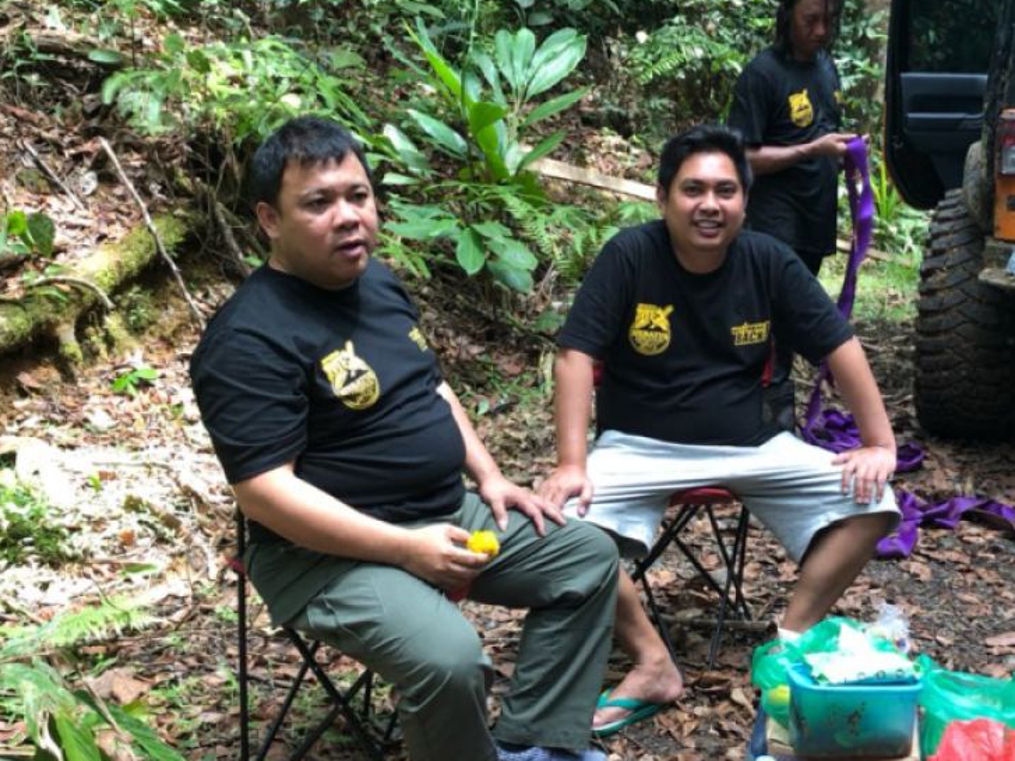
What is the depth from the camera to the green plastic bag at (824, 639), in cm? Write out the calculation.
Edges: (763, 705), (873, 624)
True size across the line of sight: about 28.1 cm
Size in pixels = sqrt((873 - 763)^2 + (705 - 624)^2) = 137 px
Focal length: about 1160 px
Depth = focal length * true size / size in pixels = 1160 * 28.1 / 137 = 237.9 cm
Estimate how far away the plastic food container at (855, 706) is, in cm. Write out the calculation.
Edges: (789, 708), (919, 708)
True size across the line of sight: about 24.9 cm
Size in pixels = 919 - 789 = 130 px
Depth = focal length * true size / size in pixels = 1160 * 24.9 / 130 = 222.2 cm
